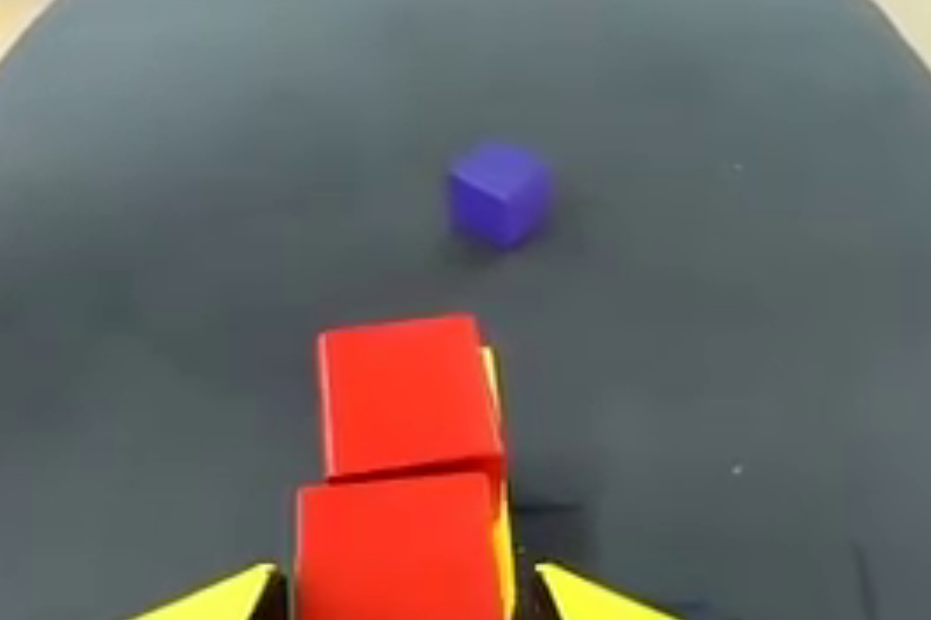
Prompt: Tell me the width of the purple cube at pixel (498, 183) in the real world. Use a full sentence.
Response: To grasp the purple cube at pixel (498, 183), the gripper must open about 43mm.

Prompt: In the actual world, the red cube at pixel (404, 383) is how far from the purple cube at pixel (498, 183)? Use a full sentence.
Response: The straight-line distance between the red cube at pixel (404, 383) and the purple cube at pixel (498, 183) is 187mm.

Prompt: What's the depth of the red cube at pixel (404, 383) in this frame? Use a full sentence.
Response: The red cube at pixel (404, 383) sits 128mm from the camera.

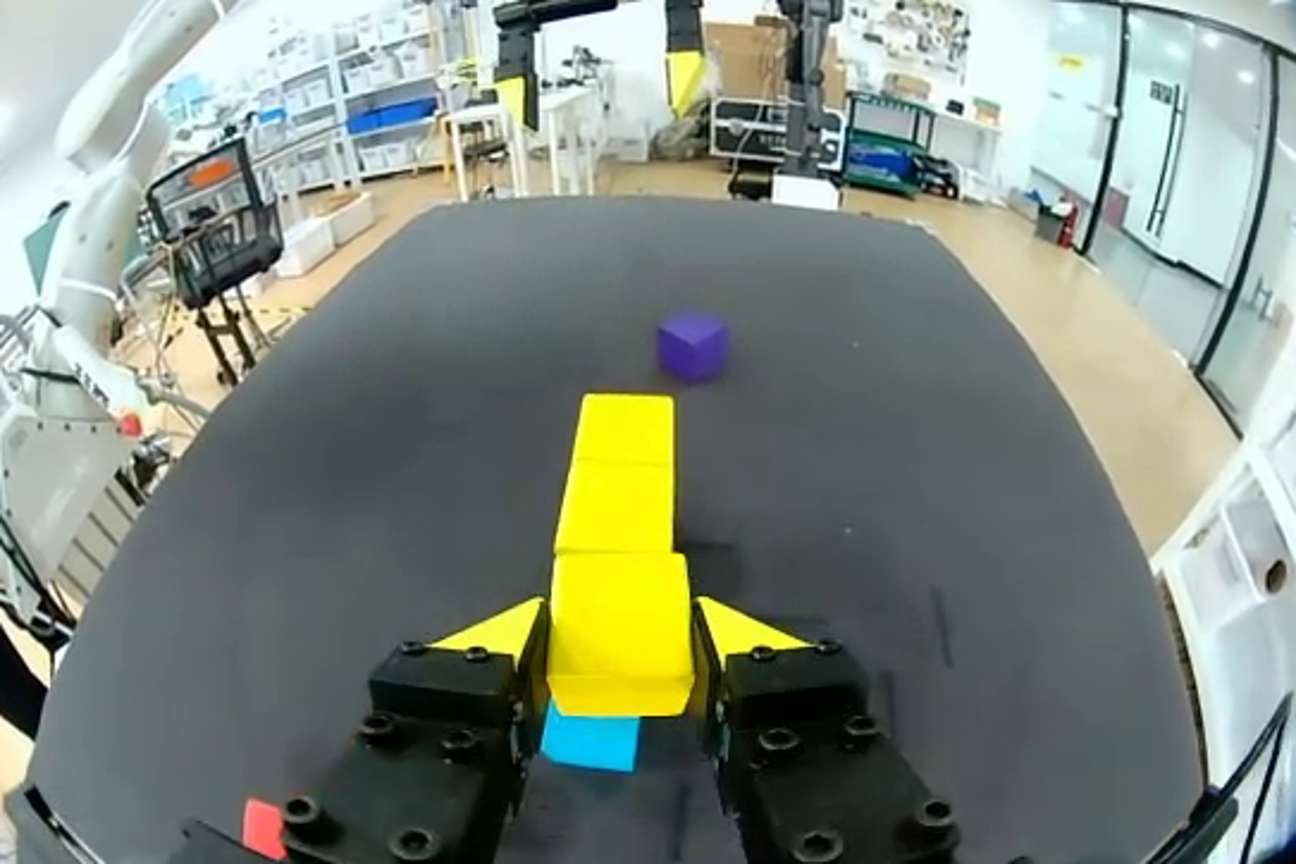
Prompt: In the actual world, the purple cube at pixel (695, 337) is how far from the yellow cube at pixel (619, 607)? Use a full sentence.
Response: The straight-line distance between the purple cube at pixel (695, 337) and the yellow cube at pixel (619, 607) is 223mm.

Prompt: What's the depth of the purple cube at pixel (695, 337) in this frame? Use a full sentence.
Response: The purple cube at pixel (695, 337) sits 302mm from the camera.

